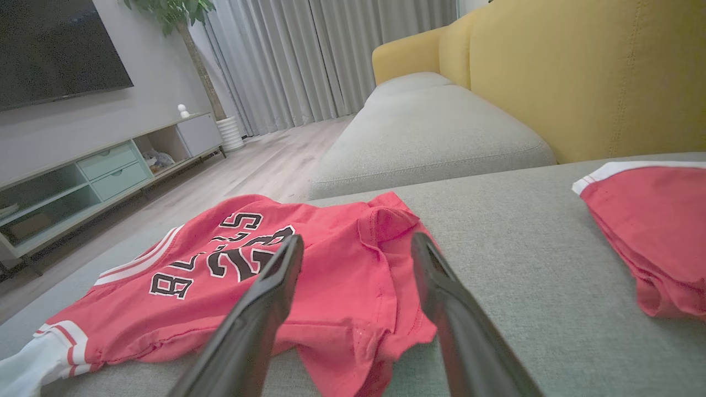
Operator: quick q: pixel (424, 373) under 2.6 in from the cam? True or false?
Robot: False
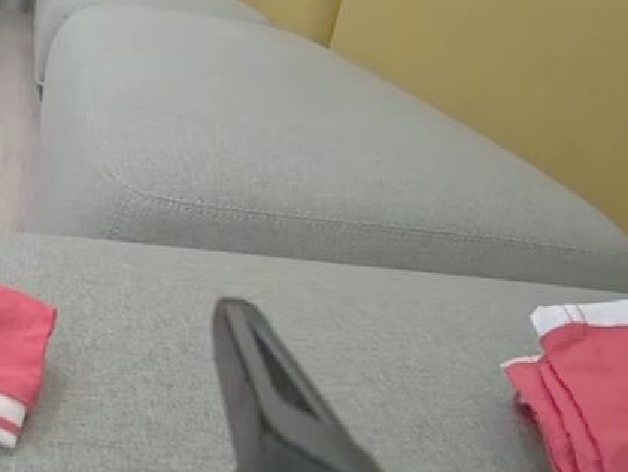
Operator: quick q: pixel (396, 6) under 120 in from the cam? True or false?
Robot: True
